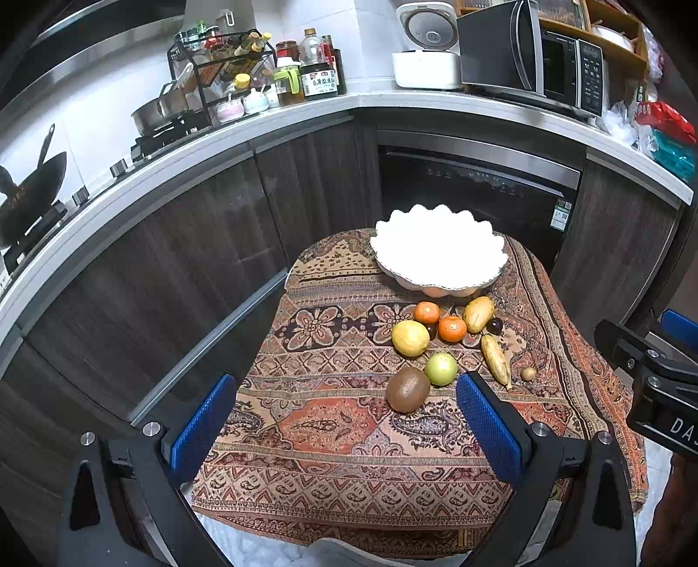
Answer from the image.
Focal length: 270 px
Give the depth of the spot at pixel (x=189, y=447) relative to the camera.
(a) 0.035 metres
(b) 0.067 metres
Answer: (b) 0.067 metres
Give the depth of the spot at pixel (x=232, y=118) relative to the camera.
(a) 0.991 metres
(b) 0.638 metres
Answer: (b) 0.638 metres
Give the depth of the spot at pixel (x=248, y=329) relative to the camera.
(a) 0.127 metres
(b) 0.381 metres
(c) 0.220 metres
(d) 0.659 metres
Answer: (d) 0.659 metres
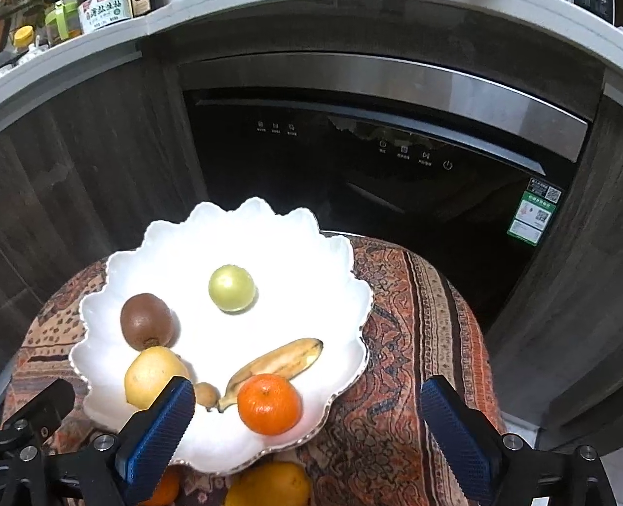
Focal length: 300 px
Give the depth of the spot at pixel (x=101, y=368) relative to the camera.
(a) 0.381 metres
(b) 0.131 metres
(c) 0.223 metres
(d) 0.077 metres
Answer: (c) 0.223 metres
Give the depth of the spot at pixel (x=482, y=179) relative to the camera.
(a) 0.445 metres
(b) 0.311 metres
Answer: (b) 0.311 metres
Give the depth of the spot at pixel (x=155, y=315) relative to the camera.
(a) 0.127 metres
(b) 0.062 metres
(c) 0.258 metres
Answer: (c) 0.258 metres
